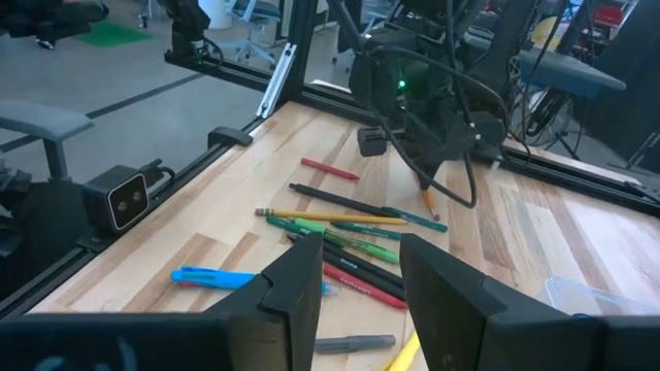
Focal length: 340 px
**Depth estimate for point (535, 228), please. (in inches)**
19.2in

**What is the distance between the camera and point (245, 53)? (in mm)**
3488mm

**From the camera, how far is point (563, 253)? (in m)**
0.452m

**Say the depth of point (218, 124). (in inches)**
92.9in

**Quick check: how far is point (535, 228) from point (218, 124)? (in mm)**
2225mm

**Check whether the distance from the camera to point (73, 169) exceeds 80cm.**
Yes

